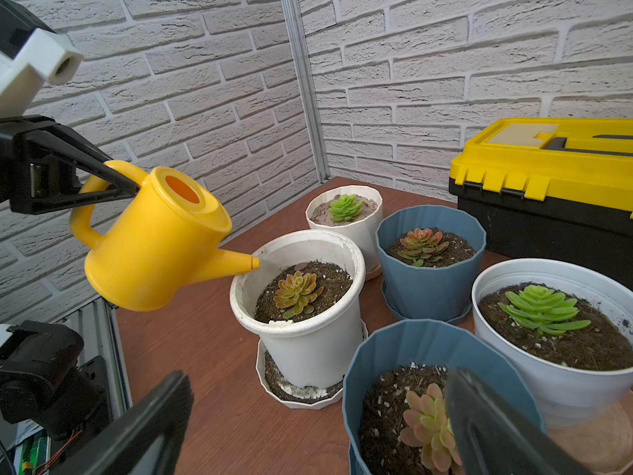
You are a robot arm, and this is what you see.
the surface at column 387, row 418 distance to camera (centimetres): 23.9
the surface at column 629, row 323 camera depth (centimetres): 23.4
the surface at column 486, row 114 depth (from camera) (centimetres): 52.6
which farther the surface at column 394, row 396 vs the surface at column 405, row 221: surface at column 405, row 221
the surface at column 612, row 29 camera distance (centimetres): 36.6
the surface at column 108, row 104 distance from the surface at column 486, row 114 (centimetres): 79.2
